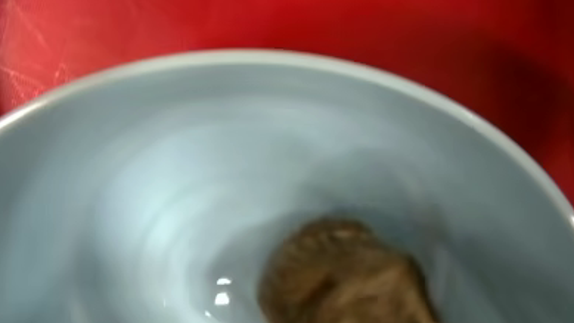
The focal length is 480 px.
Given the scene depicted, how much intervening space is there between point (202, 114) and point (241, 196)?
0.02m

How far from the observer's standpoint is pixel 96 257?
104 millimetres

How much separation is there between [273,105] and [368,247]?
0.124 feet

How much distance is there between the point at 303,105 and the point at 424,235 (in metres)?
0.04

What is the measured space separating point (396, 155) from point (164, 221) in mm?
52

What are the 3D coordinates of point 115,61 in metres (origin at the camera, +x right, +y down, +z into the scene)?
(-0.037, -0.021, 0.103)

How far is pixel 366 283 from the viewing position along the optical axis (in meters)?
0.10

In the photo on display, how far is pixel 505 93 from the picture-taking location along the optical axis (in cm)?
10.9

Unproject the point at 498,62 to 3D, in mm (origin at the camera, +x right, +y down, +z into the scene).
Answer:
(47, -22, 107)

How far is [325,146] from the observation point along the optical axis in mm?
98

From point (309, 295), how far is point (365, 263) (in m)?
0.01

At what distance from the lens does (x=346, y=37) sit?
0.10 meters

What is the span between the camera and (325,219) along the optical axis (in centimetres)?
10.7

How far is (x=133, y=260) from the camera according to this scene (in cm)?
10.8

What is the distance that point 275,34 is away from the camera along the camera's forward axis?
0.338 feet

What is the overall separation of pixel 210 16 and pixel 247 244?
5.0 cm

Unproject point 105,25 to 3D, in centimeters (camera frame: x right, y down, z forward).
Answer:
(-3.8, -2.8, 10.1)

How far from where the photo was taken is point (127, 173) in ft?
0.32
